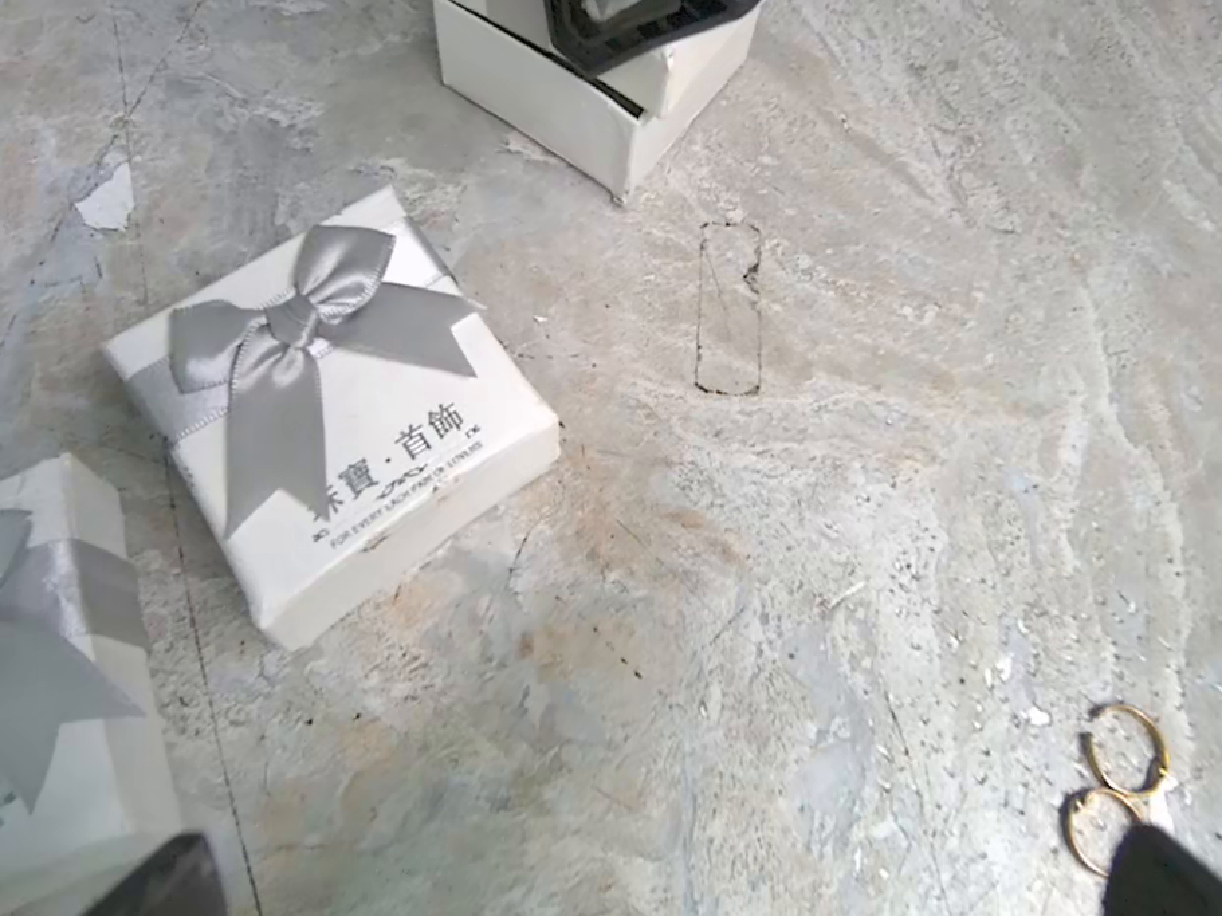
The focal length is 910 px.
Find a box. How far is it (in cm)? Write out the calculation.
Position in the image: (381, 413)
Edges: (259, 259), (426, 556)
Span in the image = sqrt((426 - 259)^2 + (556 - 259)^2) = 341 px
Actual span: about 7.6 cm
Depth = focal length * actual span / span in the image = 910 * 7.6 / 341 = 20.3 cm
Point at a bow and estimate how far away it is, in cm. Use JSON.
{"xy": [6, 676], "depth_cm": 16.6}
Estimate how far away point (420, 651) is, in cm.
21.6
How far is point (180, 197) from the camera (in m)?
0.262
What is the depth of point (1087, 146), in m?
0.311
